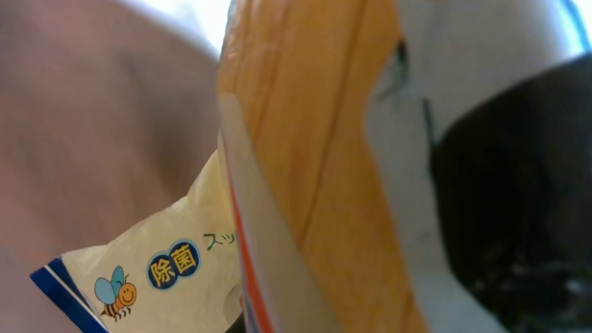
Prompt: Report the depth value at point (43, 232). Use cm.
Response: 30.2 centimetres.

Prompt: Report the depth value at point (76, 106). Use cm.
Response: 35.9 centimetres.

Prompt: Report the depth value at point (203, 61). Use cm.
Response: 49.4 centimetres.

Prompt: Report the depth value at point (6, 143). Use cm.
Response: 30.9 centimetres.

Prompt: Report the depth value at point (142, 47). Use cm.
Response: 43.8 centimetres.

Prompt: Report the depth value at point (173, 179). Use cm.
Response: 39.7 centimetres.

